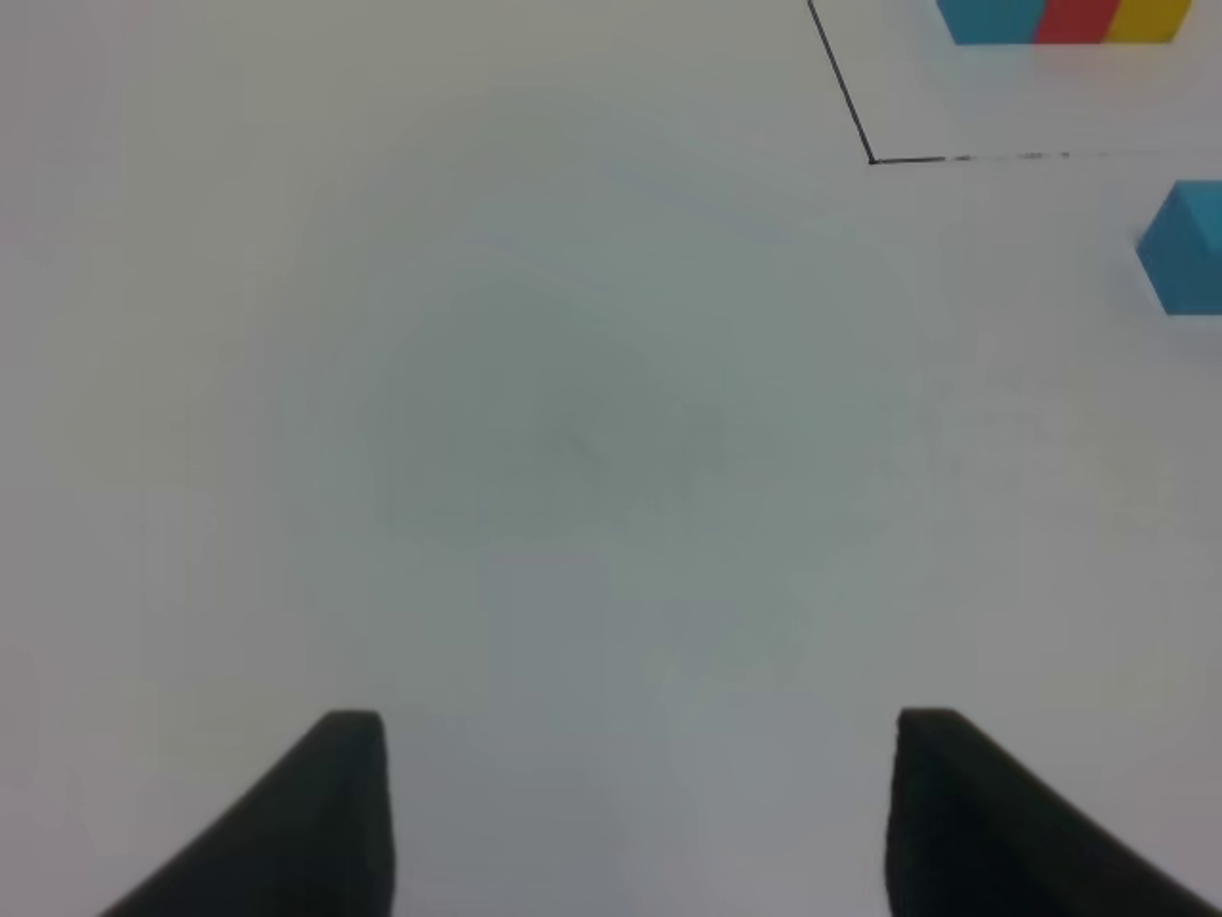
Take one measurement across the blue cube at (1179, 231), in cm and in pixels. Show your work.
Physical span ~ 5.6 cm
Opposite edges: (1179, 182), (1179, 314)
Span in the image = 314 - 182 = 132 px
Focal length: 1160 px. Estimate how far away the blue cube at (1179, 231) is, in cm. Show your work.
Distance from the camera = focal length * physical span / span in the image = 1160 * 5.6 / 132 = 49.2 cm
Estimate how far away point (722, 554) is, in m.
0.415
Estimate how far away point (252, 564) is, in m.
0.398
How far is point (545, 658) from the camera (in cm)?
38.6
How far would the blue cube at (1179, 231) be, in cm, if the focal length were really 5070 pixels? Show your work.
Distance from the camera = focal length * physical span / span in the image = 5070 * 5.6 / 132 = 215.1 cm
